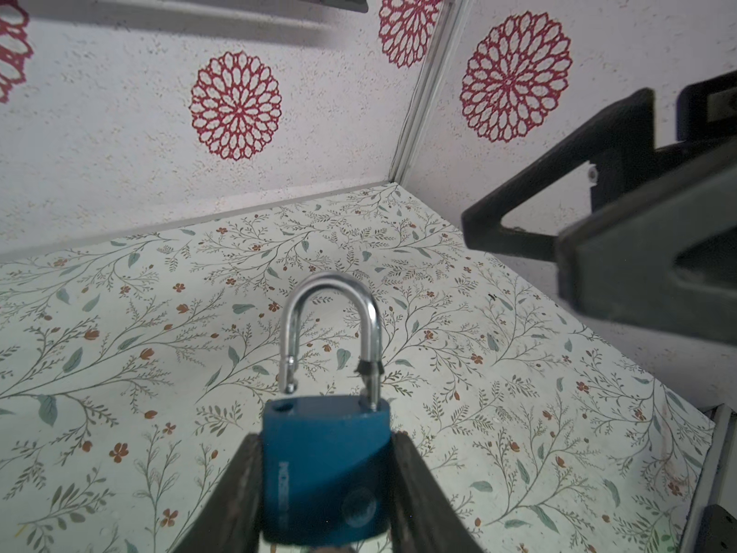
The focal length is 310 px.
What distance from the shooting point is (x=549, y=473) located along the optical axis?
403 mm

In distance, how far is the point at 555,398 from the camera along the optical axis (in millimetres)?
489

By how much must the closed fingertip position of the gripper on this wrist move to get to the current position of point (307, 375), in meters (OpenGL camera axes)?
(-0.068, -0.070, -0.299)

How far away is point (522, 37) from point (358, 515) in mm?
771

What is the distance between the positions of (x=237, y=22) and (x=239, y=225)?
0.299m

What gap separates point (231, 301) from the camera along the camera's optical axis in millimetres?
437

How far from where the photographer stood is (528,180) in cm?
13.6

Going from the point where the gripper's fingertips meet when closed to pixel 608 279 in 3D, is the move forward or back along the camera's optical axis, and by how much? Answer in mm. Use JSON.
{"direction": "back", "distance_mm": 27}

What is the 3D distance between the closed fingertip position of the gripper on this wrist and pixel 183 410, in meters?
0.308

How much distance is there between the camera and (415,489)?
7.2 centimetres

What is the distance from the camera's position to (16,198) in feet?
1.233

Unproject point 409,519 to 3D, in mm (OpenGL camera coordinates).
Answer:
(9, -52, -72)

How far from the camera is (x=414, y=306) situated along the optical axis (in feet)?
1.768

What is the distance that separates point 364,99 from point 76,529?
76.5cm

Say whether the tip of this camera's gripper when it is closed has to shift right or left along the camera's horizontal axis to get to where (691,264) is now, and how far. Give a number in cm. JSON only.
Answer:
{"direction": "right", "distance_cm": 7.2}

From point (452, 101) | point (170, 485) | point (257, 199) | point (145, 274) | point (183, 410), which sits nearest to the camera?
point (170, 485)

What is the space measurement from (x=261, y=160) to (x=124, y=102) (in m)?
0.245

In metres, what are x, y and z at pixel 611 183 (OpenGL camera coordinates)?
(0.098, 0.036, -0.141)

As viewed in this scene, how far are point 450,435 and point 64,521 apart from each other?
39.3cm

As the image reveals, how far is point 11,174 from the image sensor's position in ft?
1.176

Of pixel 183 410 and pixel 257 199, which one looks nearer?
pixel 183 410

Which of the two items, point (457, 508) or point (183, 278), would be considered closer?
point (457, 508)

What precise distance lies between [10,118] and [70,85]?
0.271 ft

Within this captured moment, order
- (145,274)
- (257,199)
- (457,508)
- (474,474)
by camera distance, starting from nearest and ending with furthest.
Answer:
(457,508)
(474,474)
(145,274)
(257,199)

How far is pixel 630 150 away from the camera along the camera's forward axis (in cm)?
13.6

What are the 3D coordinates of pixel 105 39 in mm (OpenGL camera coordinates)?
(-343, 291, -355)

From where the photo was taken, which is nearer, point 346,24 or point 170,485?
point 170,485
